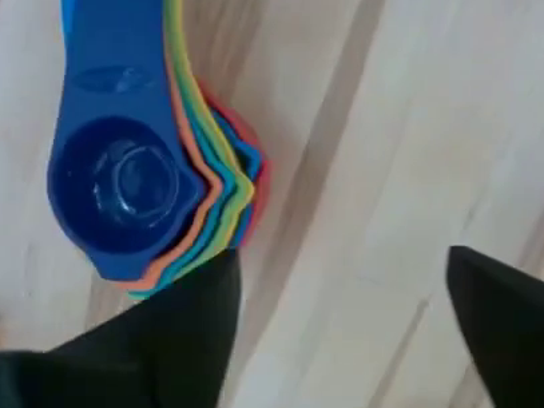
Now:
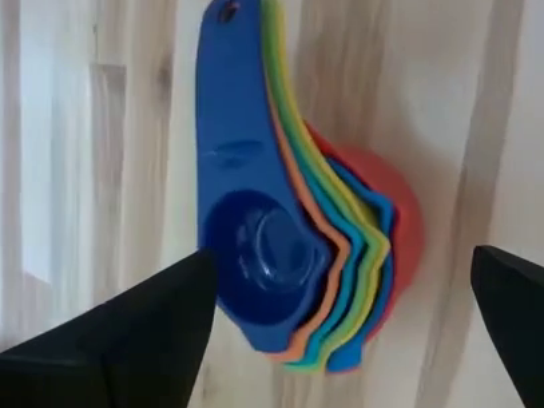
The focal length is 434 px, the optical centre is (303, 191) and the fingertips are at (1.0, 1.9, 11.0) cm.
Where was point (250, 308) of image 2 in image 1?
[102, 237]
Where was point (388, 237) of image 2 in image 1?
[253, 184]
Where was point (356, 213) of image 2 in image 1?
[230, 159]
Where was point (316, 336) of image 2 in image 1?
[172, 267]
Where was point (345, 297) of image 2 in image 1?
[208, 232]
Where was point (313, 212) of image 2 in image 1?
[192, 150]
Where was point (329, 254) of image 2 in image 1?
[202, 192]
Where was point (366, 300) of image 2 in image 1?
[225, 237]
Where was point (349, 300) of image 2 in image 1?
[211, 235]
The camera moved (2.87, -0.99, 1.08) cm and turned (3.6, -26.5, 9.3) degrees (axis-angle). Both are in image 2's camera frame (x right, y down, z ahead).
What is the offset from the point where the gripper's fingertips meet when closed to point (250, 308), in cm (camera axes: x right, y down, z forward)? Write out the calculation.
Match in image 1: (102, 237)
Lens distortion: small
Corrected for the turn = (102, 237) rotated by (-3.6, 26.5, -9.3) degrees = (325, 274)
Shift in x = 325 - 250 = 75 px
Pixels from centre = 325 - 303 = 22 px
Depth = (focal length * move right - pixels from centre * move ahead) / shift = (434 * 2.87 - 22 * 1.08) / 75 = (1245.58 - 23.76) / 75 = 1221.82 / 75 = 16.3 cm
Right of the camera = (x - centre x) * depth / focal length = (250 - 303) * 16.3 / 434 = -2.0 cm
Down from the camera = (y - centre y) * depth / focal length = (308 - 191) * 16.3 / 434 = 4.4 cm
Offset = (right, down, depth) - fingertips = (-2.0, 4.4, 16.3) - (1.0, 1.9, 11.0) = (-3.0, 2.5, 5.3) cm
Between the fingers? no
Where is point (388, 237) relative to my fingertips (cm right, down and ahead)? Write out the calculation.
Match in image 1: (253, 184)
Lens distortion: small
Corrected for the turn = (253, 184) rotated by (-3.6, 26.5, -9.3) degrees = (461, 203)
Shift in x = 461 - 388 = 73 px
Pixels from centre = 461 - 303 = 158 px
Depth = (focal length * move right - pixels from centre * move ahead) / shift = (434 * 2.87 - 158 * 1.08) / 73 = (1245.58 - 170.64) / 73 = 1074.94 / 73 = 14.7 cm
Right of the camera = (x - centre x) * depth / focal length = (388 - 303) * 14.7 / 434 = 2.9 cm
Down from the camera = (y - centre y) * depth / focal length = (237 - 191) * 14.7 / 434 = 1.6 cm
Offset = (right, down, depth) - fingertips = (2.9, 1.6, 14.7) - (1.0, 1.9, 11.0) = (1.9, -0.3, 3.7) cm
Between the fingers? no
